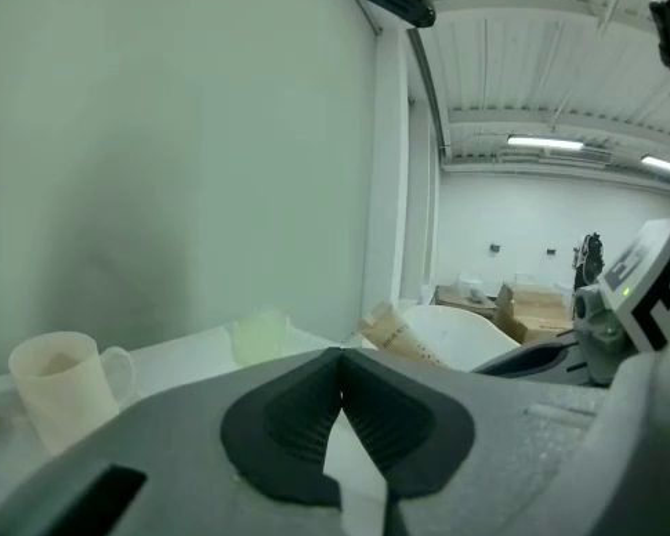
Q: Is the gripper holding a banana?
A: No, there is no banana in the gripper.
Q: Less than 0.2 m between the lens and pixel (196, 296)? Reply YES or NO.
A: NO.
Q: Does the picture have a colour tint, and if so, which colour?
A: Yes, a greenish tint
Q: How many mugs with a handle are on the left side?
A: One mug
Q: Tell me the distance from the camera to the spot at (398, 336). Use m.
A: Approx. 0.19 m.
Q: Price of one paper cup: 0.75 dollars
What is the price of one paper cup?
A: One paper cup costs 0.75 dollars.
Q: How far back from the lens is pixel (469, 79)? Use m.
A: Approx. 1.57 m.
